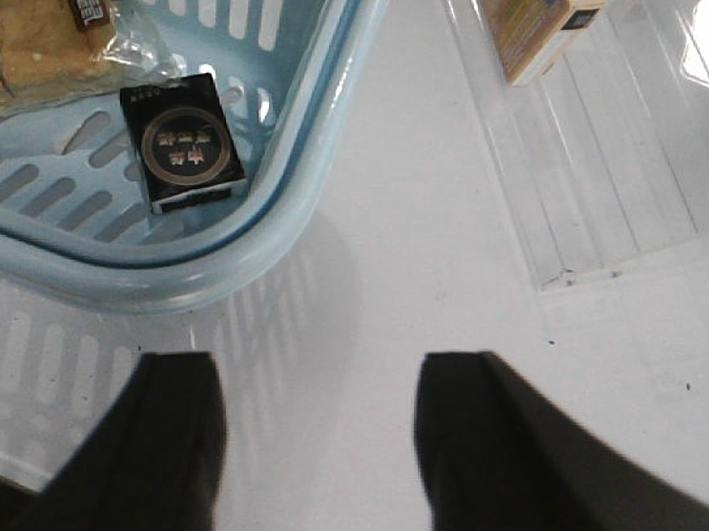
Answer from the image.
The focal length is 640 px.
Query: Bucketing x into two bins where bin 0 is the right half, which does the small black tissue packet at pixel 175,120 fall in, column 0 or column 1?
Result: Column 1.
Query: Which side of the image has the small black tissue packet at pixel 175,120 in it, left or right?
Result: Left.
